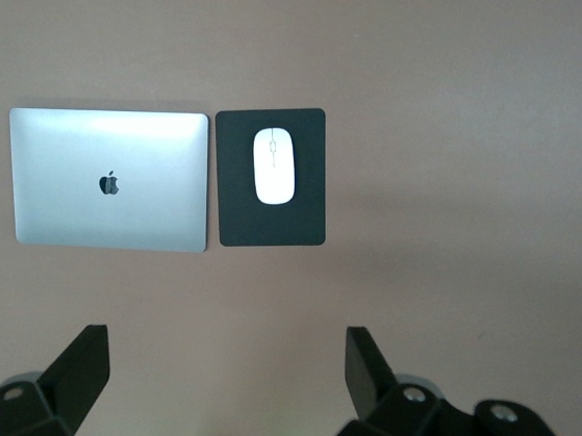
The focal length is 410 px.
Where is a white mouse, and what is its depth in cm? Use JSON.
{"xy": [273, 143], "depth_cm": 58.9}
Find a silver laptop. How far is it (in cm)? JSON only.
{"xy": [106, 179], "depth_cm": 61.8}
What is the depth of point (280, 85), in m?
0.596
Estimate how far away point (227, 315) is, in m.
0.651
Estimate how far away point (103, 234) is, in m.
0.633
